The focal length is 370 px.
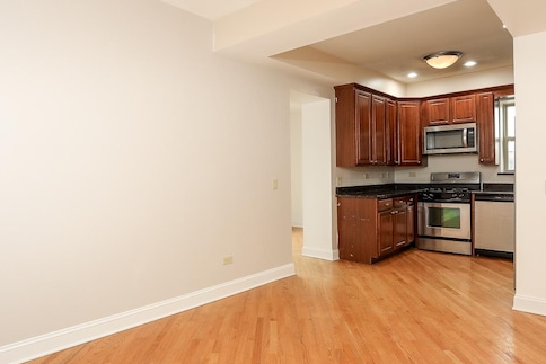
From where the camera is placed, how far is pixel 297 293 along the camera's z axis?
12.4 feet

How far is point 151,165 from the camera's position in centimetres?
318

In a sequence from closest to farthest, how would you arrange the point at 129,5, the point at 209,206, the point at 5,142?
the point at 5,142
the point at 129,5
the point at 209,206

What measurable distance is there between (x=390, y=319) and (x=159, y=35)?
10.3 ft

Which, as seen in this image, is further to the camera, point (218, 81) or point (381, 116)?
point (381, 116)

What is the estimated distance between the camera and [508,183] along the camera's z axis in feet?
18.1

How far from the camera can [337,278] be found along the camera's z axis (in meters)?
4.24

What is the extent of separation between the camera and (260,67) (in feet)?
13.6

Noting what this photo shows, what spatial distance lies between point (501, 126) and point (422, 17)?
2690 millimetres

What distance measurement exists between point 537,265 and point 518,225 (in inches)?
14.1

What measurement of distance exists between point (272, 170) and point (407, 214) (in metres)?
2.39

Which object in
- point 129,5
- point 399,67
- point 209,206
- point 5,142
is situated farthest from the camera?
point 399,67

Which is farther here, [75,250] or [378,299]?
[378,299]

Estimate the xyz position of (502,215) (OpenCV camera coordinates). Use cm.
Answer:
(313, 46, 491)

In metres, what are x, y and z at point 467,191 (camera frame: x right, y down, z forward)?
(2.85, 0.13, 5.29)

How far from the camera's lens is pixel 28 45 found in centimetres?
252

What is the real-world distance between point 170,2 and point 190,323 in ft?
9.18

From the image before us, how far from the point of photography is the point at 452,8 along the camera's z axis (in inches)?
133

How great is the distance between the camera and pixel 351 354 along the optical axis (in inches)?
96.3

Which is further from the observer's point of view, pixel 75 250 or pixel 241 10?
pixel 241 10

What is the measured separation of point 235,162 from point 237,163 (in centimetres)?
3

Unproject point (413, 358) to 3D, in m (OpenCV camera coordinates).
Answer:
(0.91, 1.15, 2.36)

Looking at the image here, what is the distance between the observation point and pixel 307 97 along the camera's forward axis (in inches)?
196
